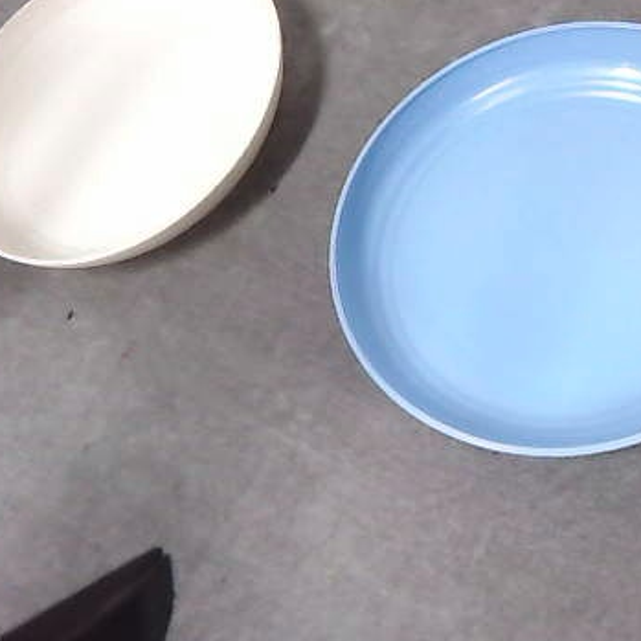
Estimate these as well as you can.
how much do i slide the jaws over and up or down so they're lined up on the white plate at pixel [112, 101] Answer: left 17.7 centimetres, up 4.6 centimetres
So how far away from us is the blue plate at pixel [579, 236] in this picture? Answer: around 36.1 centimetres
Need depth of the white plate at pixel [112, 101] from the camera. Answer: around 46.4 centimetres
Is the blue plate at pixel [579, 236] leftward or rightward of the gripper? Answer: right
